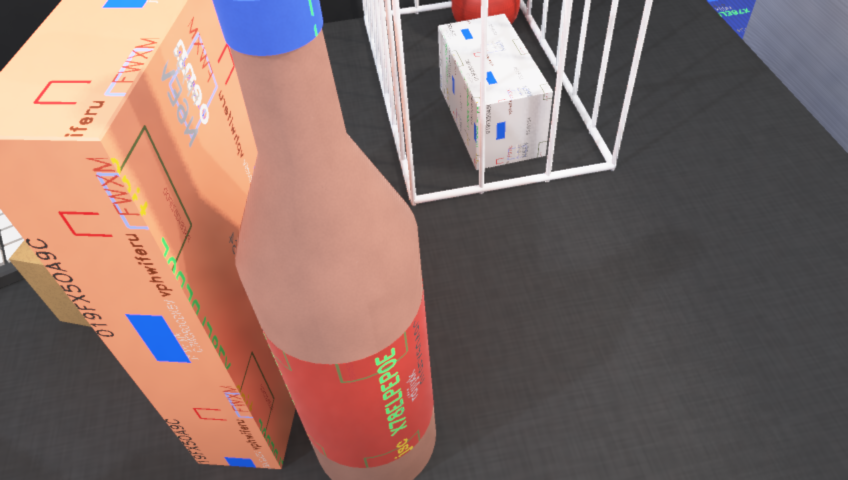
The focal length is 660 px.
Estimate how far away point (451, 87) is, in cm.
59.2
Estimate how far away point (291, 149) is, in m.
0.216
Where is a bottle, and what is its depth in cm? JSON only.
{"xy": [329, 254], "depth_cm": 23.9}
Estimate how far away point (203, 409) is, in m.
0.347
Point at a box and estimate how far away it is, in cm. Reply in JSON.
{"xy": [506, 91], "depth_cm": 52.3}
